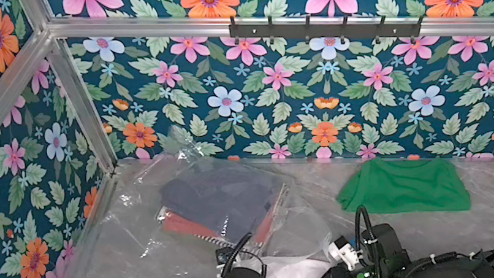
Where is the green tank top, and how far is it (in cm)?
(379, 189), 113.1 cm
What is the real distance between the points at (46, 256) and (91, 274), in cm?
10.0
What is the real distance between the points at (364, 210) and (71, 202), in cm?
72.3
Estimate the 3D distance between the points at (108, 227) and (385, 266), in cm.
67.8
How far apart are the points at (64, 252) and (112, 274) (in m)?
0.155
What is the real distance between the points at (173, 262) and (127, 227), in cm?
16.0
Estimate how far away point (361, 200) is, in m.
1.114
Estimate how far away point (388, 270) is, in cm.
82.6
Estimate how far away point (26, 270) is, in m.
0.924
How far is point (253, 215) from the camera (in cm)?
98.7
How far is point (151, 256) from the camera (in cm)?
103.4
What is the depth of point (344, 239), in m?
0.962
